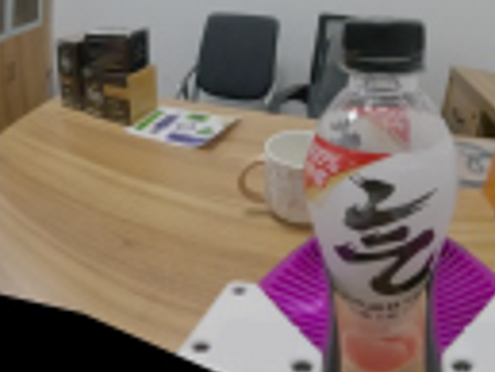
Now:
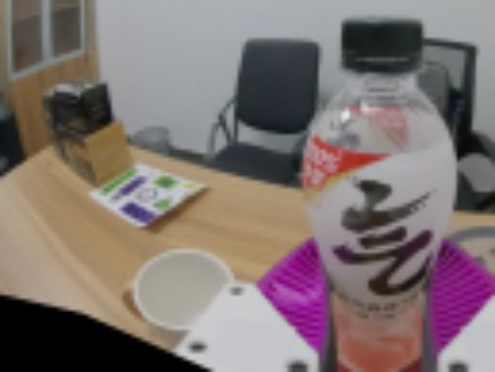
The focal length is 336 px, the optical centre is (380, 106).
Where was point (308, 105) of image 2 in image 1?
[267, 75]
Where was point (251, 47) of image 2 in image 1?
[213, 21]
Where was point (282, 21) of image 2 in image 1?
out of view
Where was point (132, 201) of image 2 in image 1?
[174, 131]
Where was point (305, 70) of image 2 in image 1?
[264, 43]
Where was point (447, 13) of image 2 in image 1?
[390, 0]
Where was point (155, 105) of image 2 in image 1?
hidden
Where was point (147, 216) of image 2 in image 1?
[196, 140]
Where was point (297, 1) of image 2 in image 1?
out of view
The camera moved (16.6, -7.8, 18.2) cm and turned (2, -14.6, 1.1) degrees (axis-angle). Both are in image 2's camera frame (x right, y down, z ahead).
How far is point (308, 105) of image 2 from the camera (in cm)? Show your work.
Same point in image 1: (267, 75)
Lens distortion: too large to triangulate
Depth ≈ 133.2 cm
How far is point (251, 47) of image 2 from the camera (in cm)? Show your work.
Same point in image 1: (213, 21)
Lens distortion: too large to triangulate
Depth ≈ 137.7 cm
